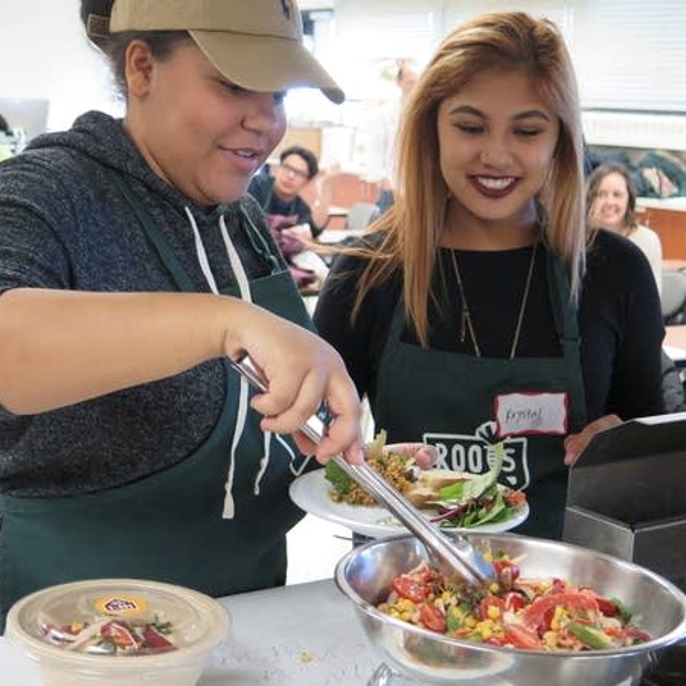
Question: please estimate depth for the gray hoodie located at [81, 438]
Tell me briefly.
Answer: Close to 1.75 m.

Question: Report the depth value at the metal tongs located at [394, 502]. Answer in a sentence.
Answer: It's roughly 1.60 m from the lens.

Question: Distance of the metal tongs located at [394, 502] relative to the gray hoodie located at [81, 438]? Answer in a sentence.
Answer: It comes to 0.32 m.

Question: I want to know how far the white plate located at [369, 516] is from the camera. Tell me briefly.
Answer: Around 1.94 m.

